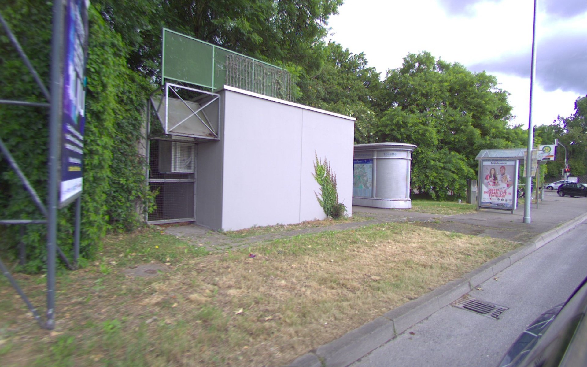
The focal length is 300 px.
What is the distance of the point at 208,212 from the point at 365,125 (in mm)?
15858

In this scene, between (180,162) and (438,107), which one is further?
(438,107)

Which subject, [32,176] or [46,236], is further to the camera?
[46,236]

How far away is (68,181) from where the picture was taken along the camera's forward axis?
120 inches

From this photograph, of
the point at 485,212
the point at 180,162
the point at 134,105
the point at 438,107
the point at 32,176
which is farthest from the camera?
the point at 438,107

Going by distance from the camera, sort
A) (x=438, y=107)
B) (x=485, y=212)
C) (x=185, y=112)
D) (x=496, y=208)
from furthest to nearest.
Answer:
(x=438, y=107) → (x=496, y=208) → (x=485, y=212) → (x=185, y=112)

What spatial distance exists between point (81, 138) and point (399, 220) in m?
8.81

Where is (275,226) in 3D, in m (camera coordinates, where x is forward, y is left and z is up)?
(8.11, 0.39, -1.20)

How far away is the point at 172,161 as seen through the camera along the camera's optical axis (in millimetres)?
8200

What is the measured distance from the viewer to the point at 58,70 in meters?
2.66

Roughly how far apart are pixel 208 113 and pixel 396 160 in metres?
8.95

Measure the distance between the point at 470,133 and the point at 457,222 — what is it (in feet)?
46.6

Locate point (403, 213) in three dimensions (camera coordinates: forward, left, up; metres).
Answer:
(11.71, -4.40, -1.22)

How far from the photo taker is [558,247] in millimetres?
6939

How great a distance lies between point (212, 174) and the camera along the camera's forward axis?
7812 mm

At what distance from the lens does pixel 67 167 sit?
294 centimetres

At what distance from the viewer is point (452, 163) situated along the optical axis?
18.9 m

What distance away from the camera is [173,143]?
815 centimetres

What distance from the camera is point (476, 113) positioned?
68.2 feet

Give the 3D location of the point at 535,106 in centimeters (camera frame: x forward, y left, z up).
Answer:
(973, -787, 227)

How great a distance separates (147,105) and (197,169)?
6.54ft

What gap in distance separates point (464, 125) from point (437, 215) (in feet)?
38.2

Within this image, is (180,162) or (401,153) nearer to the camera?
(180,162)
